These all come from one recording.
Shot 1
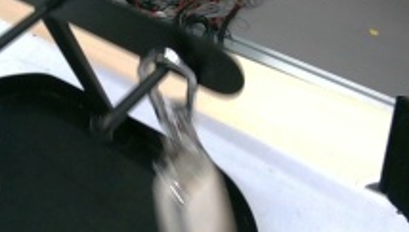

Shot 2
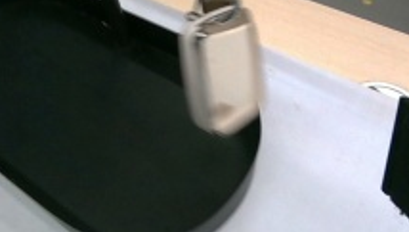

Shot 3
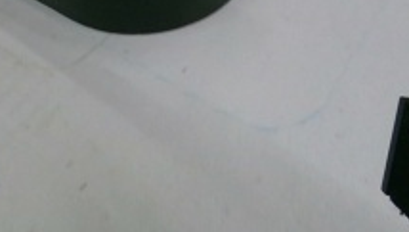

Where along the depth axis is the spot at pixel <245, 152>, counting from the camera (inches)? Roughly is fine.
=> 8
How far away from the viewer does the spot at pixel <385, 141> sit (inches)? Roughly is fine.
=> 9
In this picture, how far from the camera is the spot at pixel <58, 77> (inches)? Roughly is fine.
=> 9
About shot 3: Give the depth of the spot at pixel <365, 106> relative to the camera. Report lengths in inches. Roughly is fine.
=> 9
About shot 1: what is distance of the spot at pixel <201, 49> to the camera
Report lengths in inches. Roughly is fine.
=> 5
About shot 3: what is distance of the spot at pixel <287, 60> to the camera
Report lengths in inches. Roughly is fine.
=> 10
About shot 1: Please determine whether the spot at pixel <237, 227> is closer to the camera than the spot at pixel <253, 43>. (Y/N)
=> Y.
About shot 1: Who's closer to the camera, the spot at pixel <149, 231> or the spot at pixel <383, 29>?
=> spot at pixel <149, 231>
